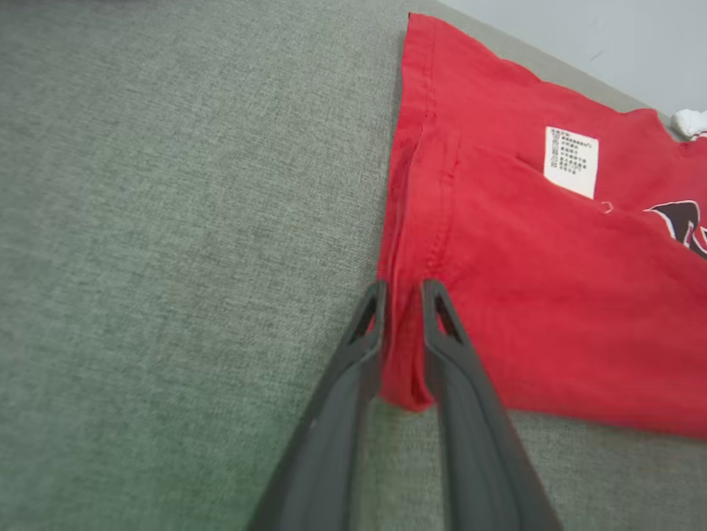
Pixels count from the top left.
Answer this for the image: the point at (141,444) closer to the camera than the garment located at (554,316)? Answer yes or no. Yes.
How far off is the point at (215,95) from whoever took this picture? 14.2 cm from the camera.
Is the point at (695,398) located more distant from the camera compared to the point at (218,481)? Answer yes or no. Yes.
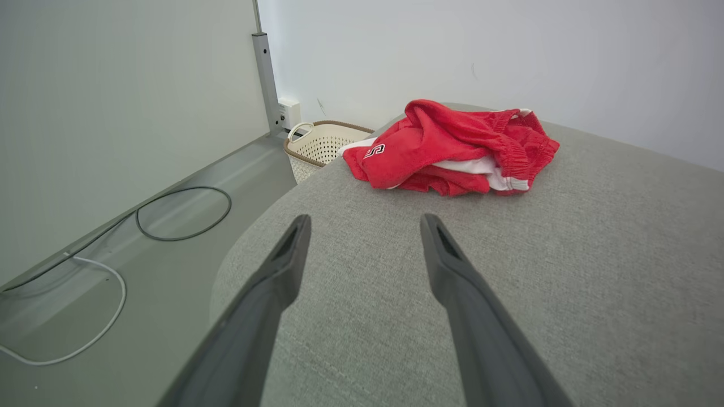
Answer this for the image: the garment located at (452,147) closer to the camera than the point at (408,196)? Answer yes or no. Yes.
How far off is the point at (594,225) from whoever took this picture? 22.1 cm from the camera.
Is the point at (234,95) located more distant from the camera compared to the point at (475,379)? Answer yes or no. Yes.
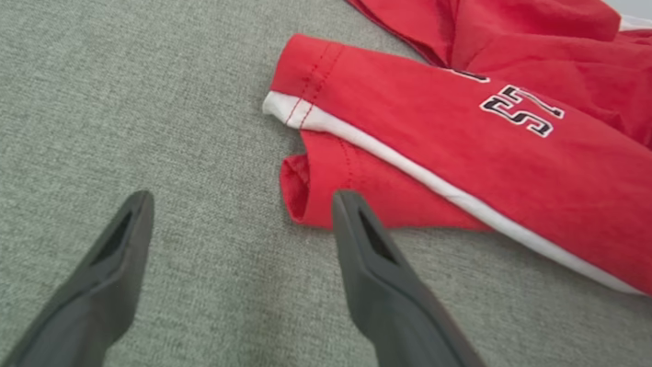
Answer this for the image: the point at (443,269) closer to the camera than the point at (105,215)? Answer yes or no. No.
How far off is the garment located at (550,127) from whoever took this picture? 17.5 cm from the camera.
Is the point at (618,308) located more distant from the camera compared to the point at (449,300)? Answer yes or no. Yes.
